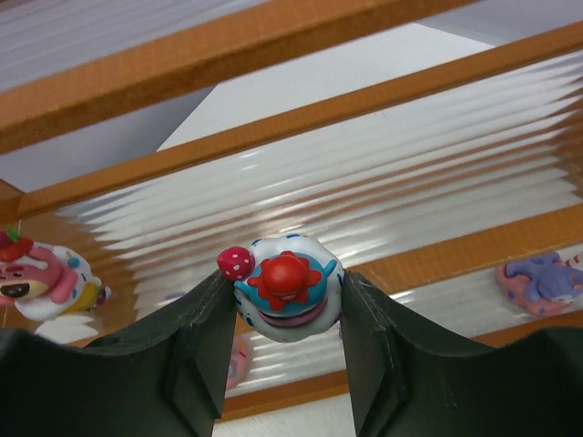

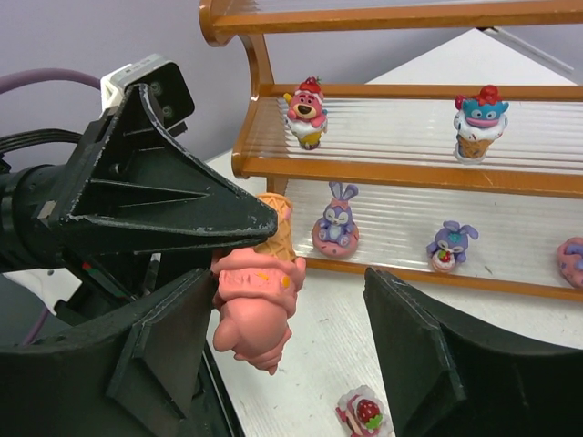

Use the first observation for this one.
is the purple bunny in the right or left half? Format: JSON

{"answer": "right"}

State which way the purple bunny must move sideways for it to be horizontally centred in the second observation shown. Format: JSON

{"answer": "left"}

